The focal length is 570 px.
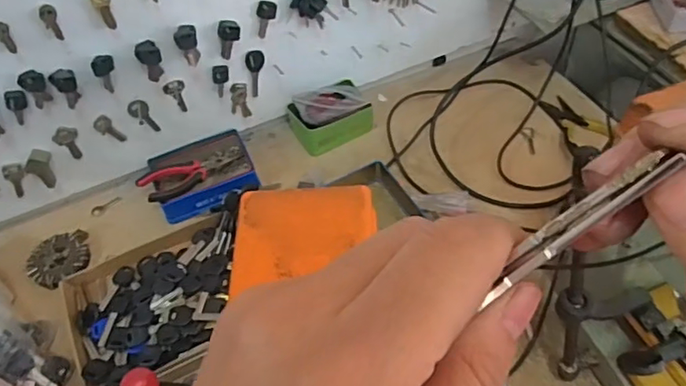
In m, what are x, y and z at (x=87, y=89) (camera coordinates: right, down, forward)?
(-0.327, -0.133, 0.724)

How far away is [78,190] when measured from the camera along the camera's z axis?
33.57 inches

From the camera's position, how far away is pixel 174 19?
70.5 cm

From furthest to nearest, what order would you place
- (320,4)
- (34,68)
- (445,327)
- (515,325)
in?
1. (320,4)
2. (34,68)
3. (515,325)
4. (445,327)

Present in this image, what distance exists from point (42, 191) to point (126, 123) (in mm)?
154

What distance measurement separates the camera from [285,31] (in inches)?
30.65

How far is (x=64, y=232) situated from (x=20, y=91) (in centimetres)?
22.3

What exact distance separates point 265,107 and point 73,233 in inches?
13.04

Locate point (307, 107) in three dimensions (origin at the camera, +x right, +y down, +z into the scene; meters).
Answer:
(-0.051, -0.124, 0.815)

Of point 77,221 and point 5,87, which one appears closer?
point 5,87

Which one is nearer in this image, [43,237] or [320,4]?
[320,4]

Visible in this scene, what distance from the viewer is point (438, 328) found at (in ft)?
0.36

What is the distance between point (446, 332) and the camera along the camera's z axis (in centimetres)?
11.2

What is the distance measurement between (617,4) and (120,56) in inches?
28.47

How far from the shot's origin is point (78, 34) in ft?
2.19

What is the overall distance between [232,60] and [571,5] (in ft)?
1.59

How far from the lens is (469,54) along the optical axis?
977 mm

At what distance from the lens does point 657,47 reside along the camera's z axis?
2.540 feet

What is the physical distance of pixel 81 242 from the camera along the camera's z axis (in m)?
0.80

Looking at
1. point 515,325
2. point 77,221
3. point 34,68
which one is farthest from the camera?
point 77,221

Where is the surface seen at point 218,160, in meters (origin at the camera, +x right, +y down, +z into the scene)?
(-0.187, -0.049, 0.853)

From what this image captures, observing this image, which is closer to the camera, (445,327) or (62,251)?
(445,327)

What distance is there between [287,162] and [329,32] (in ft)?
0.67
